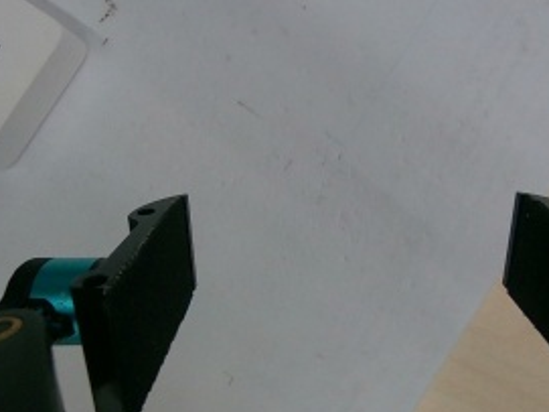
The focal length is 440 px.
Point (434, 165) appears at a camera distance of 25.5 centimetres.
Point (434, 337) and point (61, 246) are 22.1 centimetres apart.
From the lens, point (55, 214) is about 25.6 centimetres away.
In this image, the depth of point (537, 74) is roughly 25.4 centimetres.
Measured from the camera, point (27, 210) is 25.6 centimetres away.
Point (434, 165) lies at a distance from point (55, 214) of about 21.9 centimetres.
